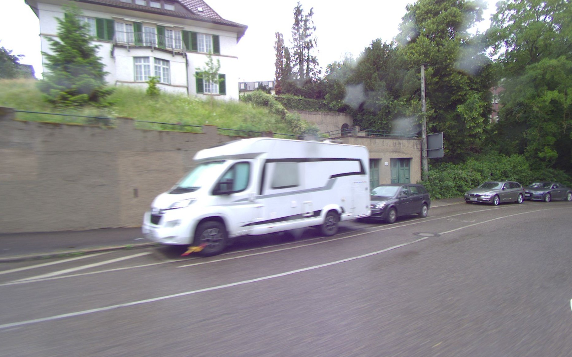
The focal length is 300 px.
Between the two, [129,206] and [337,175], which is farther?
[129,206]

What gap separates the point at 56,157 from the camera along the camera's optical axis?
29.9ft

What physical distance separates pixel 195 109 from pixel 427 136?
1601cm

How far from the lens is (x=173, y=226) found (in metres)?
6.33

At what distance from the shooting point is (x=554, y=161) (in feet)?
93.6

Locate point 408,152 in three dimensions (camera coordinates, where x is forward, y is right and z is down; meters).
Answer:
(21.16, 8.68, -1.77)

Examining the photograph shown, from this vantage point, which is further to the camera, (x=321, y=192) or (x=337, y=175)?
(x=337, y=175)

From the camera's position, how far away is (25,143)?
875 cm

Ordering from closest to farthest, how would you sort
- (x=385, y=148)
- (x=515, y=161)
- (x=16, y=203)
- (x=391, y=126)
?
(x=16, y=203) < (x=385, y=148) < (x=391, y=126) < (x=515, y=161)

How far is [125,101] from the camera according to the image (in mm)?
15275

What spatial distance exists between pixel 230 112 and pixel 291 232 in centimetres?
1308

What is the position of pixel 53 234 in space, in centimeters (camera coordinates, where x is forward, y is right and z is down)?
(857, -647, 151)

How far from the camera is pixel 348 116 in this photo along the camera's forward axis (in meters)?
27.6

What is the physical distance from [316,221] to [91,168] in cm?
708

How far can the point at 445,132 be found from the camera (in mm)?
25461

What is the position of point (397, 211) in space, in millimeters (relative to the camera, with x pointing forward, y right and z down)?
(12018, 4477, 1263)

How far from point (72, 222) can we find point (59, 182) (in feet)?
3.90

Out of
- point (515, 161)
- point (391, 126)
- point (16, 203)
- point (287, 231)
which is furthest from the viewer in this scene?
point (515, 161)

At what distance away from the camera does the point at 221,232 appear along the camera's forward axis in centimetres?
680

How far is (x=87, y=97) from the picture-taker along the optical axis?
1359cm

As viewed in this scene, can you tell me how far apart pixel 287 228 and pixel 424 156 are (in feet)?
57.1

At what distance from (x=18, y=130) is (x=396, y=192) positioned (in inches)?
493
